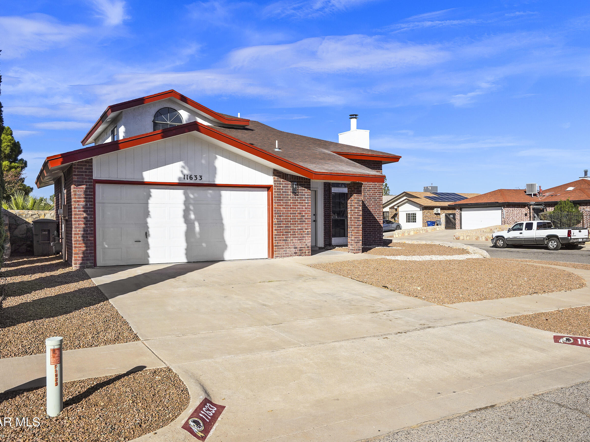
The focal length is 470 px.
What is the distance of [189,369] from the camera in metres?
5.58

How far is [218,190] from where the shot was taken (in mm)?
14778

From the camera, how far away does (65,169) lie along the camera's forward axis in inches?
561

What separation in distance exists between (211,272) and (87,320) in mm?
5094

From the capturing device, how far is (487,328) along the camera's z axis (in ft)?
25.2

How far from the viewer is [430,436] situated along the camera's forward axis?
4093 mm

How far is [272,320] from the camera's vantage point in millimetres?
8052

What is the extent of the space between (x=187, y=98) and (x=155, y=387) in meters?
15.2

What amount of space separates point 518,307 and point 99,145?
1115 centimetres

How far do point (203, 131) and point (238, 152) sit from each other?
1.44m

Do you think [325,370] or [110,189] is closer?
[325,370]

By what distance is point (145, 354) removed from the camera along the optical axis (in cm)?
606

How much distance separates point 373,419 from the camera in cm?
445

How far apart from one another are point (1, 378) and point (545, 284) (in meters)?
11.6

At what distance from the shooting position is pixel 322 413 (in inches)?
182

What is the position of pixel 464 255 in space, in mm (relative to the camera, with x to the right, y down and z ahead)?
(6356, 1271, 17336)

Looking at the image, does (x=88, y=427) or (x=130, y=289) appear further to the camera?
(x=130, y=289)

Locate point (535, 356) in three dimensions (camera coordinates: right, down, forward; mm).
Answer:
(3307, 1874, 6378)

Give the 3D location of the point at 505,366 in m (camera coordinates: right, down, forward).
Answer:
(2.71, 1.88, 5.97)

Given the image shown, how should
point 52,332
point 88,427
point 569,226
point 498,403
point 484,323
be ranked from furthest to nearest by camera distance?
point 569,226
point 484,323
point 52,332
point 498,403
point 88,427

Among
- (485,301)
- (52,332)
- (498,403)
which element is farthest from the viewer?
(485,301)

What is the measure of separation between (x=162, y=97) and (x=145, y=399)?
1541cm

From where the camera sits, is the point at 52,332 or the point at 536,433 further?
the point at 52,332
